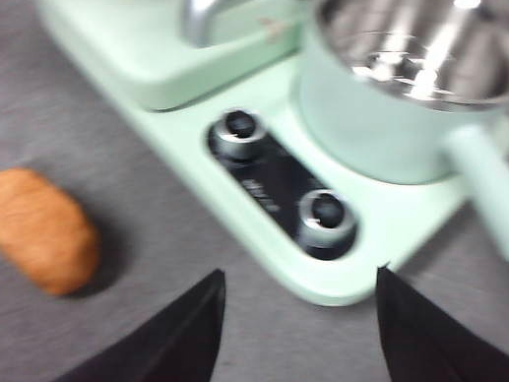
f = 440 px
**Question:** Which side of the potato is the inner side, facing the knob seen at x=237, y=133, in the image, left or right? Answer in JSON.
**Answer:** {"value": "right"}

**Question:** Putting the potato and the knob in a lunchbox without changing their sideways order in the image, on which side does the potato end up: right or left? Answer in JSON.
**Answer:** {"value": "left"}

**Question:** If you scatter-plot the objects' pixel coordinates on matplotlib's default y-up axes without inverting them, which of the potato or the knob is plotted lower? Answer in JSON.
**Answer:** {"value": "the knob"}

